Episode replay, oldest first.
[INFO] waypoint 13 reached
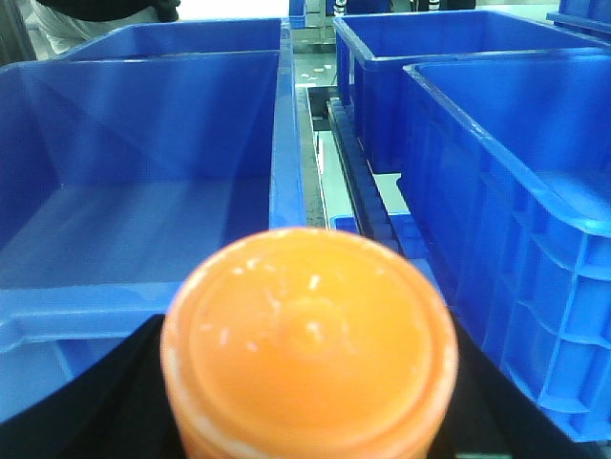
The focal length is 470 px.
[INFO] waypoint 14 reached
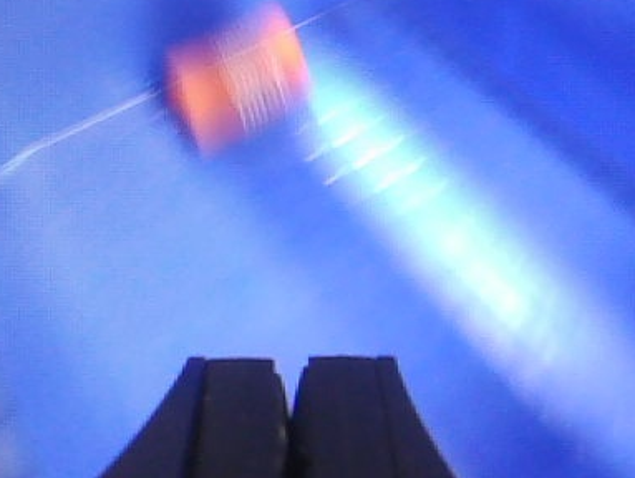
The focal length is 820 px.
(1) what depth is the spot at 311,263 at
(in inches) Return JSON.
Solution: {"value_in": 16.6}
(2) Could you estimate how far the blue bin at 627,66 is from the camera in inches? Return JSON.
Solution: {"value_in": 15.7}
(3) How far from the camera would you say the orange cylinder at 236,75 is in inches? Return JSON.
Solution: {"value_in": 18.7}
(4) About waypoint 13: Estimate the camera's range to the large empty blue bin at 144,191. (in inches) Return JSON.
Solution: {"value_in": 24.6}
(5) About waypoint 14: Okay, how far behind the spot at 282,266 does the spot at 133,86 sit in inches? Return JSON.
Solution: {"value_in": 2.9}
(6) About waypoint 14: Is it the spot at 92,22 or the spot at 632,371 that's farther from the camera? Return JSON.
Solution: {"value": "spot at 92,22"}
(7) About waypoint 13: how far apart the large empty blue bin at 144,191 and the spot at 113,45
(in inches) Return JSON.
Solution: {"value_in": 12.9}
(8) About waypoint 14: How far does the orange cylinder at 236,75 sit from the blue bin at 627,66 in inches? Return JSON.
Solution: {"value_in": 8.4}
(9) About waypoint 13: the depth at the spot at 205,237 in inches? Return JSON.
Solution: {"value_in": 20.8}
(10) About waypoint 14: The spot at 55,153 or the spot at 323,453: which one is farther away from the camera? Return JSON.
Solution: {"value": "spot at 55,153"}
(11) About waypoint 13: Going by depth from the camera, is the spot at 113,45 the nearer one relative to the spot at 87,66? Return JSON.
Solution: {"value": false}
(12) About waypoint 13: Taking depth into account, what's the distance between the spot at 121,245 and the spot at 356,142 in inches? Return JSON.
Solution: {"value_in": 15.8}
